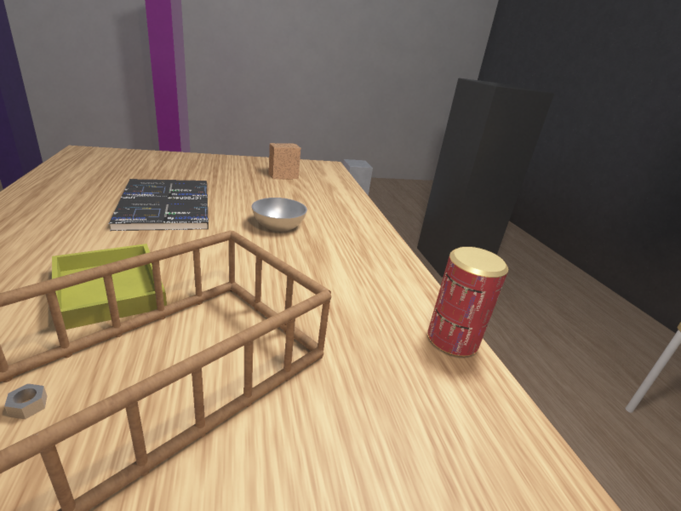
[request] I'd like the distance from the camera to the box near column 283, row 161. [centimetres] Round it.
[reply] The z-distance from the camera to the box near column 283, row 161 is 97 cm.
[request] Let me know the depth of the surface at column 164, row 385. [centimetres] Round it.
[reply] The surface at column 164, row 385 appears at a camera distance of 28 cm.
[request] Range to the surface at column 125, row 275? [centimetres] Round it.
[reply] From the viewpoint of this photo, the surface at column 125, row 275 is 54 cm away.
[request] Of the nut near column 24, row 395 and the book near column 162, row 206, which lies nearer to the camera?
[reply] Comparing how far the nut near column 24, row 395 and the book near column 162, row 206 are from the camera, the nearer is the nut.
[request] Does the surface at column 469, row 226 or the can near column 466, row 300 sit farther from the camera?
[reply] Of the surface at column 469, row 226 and the can near column 466, row 300, the more distant from the viewpoint is the surface at column 469, row 226.
